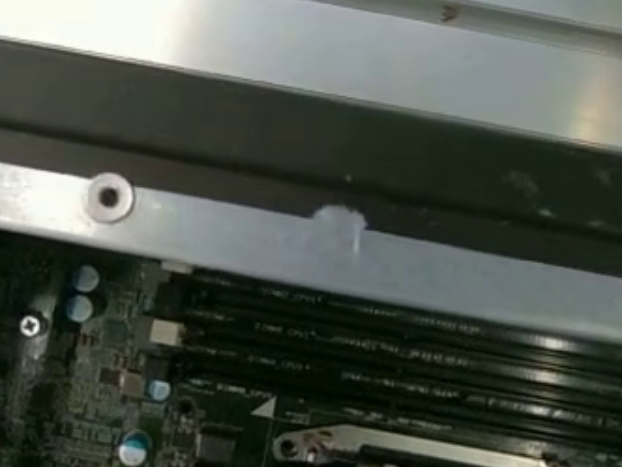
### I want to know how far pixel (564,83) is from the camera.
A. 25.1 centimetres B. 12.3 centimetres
A.

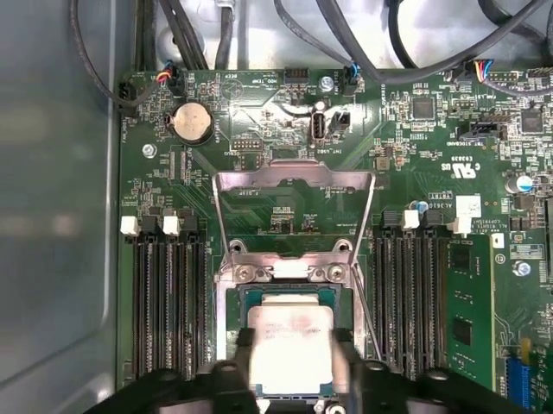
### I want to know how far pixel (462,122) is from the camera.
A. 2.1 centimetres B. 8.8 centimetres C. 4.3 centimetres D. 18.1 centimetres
D.

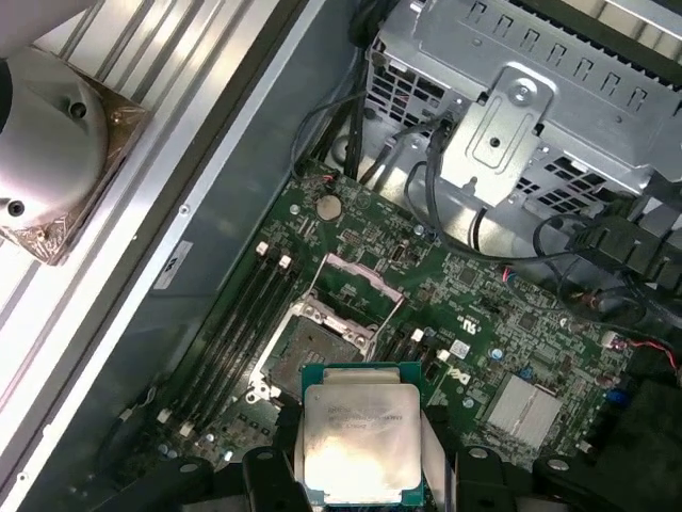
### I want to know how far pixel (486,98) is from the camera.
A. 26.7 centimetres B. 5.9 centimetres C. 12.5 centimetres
A.

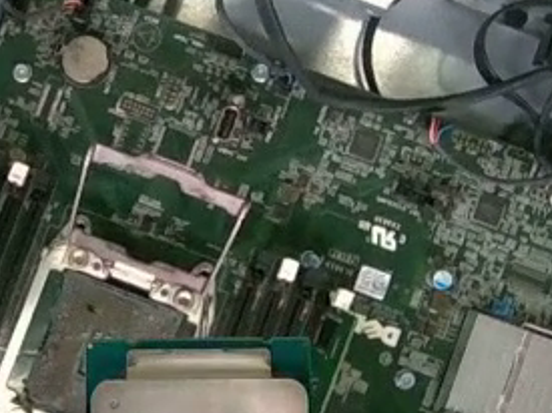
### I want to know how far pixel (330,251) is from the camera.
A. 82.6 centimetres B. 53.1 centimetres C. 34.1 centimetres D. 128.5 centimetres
C.

